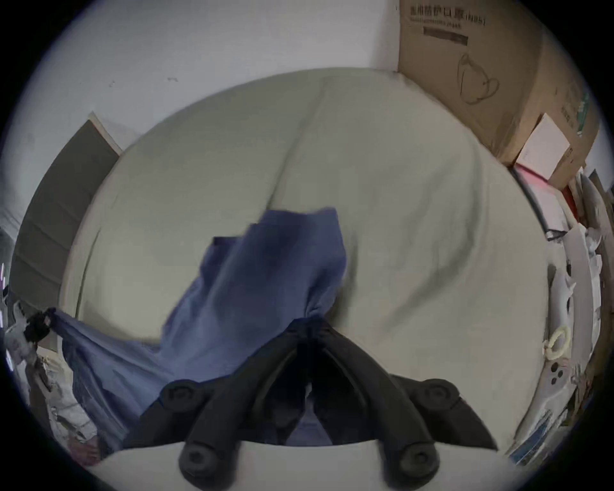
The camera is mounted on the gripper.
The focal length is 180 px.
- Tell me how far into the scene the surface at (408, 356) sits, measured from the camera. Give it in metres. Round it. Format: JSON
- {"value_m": 0.11}
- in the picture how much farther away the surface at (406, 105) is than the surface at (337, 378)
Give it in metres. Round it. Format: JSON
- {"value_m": 0.21}
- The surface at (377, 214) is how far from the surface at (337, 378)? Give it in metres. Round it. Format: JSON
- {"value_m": 0.14}
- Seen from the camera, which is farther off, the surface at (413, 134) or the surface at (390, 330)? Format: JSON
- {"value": "surface at (413, 134)"}
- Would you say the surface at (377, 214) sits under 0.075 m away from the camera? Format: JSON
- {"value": false}
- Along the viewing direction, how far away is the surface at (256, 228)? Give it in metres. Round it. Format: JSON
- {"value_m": 0.17}
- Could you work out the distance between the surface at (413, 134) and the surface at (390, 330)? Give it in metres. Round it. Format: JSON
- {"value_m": 0.28}
